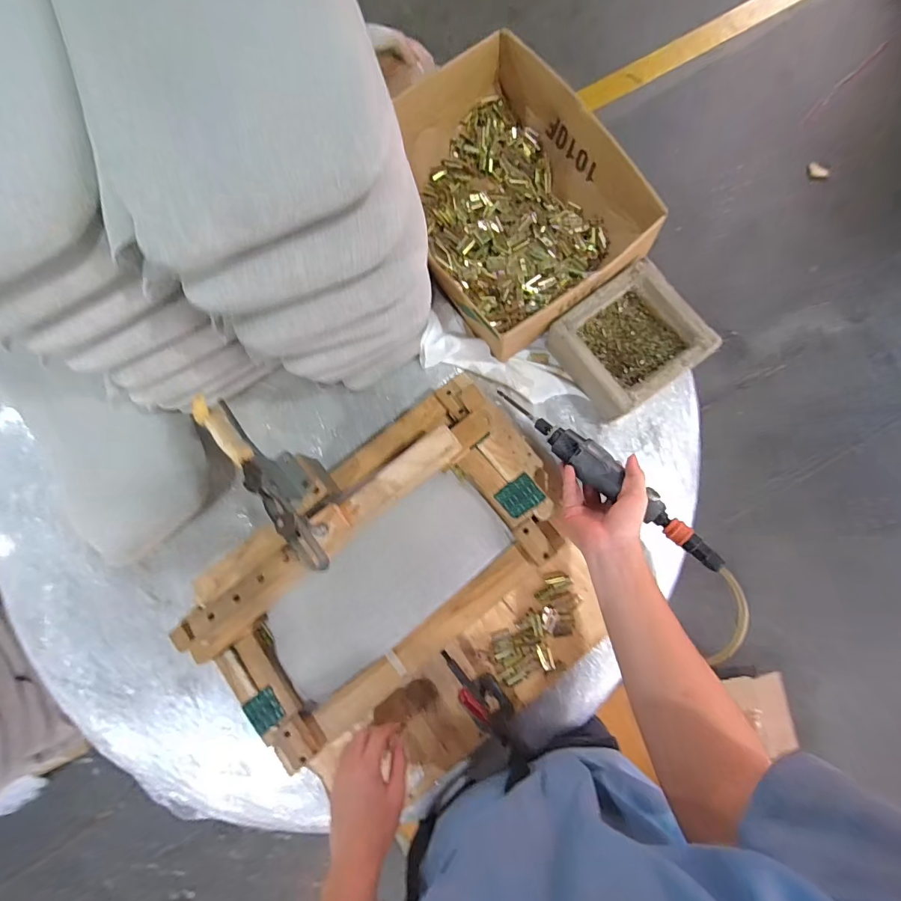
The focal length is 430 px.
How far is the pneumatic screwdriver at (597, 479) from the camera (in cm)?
58.4
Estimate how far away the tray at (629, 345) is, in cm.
60.6
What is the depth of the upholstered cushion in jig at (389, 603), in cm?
57.8
